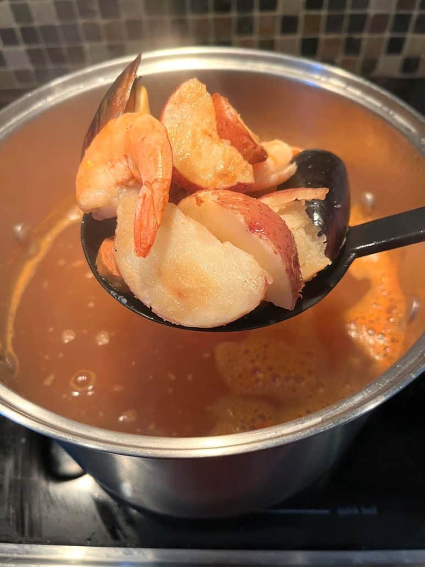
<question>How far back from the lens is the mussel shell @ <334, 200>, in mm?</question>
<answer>The camera is 292 millimetres from the mussel shell @ <334, 200>.</answer>
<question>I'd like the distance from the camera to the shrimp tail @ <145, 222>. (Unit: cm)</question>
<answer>About 24.5 centimetres.</answer>
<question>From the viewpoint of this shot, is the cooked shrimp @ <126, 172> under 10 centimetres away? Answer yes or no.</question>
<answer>No</answer>
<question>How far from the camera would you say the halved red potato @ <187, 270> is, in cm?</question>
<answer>25.8 centimetres, roughly.</answer>
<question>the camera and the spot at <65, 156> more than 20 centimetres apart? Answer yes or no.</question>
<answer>Yes</answer>
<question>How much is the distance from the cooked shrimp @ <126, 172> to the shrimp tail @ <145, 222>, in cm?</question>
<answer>About 3.2 centimetres apart.</answer>
